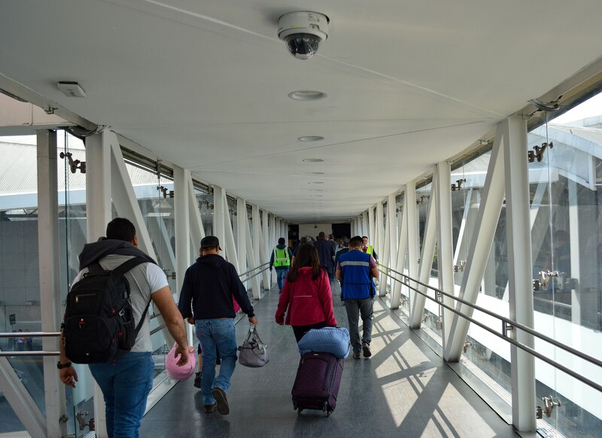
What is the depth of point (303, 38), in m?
2.160
